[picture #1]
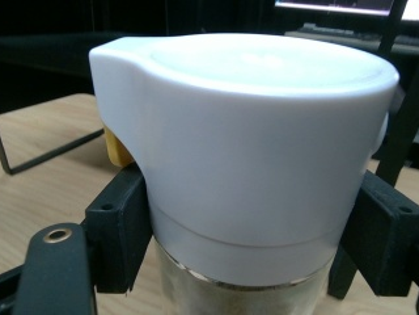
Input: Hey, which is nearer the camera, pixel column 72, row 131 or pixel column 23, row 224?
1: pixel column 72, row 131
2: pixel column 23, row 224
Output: 2
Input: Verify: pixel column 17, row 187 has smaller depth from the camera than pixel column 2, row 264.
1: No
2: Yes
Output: 1
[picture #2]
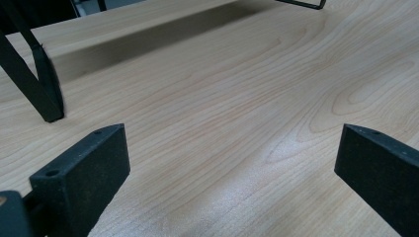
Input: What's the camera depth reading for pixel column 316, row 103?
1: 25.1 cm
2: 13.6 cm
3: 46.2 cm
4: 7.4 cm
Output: 2
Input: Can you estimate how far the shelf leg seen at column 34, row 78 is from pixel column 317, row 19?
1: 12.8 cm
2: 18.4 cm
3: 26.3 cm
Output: 3
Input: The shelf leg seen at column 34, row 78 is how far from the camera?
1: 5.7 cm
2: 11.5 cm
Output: 2
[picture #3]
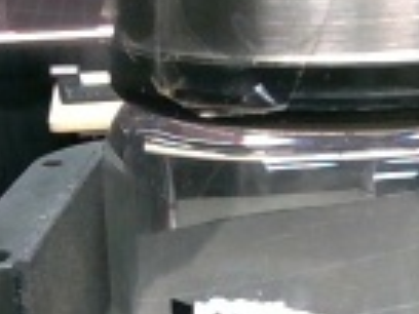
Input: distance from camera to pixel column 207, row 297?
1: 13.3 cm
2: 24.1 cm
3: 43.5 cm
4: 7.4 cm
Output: 4
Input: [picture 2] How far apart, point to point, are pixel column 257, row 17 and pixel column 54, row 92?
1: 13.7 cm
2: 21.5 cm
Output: 2
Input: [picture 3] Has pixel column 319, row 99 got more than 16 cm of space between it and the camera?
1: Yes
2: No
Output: 2
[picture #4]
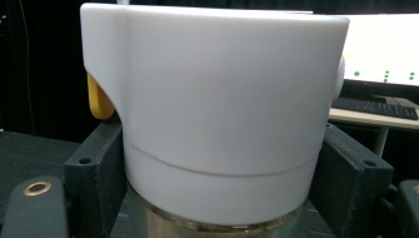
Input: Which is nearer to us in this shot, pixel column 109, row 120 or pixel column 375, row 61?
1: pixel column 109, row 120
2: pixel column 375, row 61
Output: 1
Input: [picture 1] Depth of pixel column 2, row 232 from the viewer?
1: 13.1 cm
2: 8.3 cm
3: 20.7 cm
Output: 3
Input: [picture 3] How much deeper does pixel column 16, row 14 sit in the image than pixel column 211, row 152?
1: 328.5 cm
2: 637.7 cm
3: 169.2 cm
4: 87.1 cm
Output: 3
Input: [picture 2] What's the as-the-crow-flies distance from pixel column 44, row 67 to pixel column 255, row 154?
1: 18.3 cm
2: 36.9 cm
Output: 1
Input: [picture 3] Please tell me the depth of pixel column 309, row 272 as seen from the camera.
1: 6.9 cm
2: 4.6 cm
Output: 1
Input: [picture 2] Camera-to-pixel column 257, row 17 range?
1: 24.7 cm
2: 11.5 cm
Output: 1
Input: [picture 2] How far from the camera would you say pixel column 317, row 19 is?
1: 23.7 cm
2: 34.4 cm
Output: 1
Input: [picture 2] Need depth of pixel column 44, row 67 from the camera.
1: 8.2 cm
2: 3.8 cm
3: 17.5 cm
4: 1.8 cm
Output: 3
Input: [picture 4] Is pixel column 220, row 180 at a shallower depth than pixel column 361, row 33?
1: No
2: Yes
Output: 2
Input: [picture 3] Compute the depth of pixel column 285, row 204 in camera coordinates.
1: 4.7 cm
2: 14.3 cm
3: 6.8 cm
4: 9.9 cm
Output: 3
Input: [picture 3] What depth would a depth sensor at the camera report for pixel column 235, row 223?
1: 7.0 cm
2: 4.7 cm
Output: 1
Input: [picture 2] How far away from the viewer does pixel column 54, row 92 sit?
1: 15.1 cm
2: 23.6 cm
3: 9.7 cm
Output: 1
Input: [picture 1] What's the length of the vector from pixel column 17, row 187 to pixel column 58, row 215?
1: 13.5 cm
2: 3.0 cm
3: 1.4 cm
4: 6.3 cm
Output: 4
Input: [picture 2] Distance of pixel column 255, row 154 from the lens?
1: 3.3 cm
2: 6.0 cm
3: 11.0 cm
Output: 3
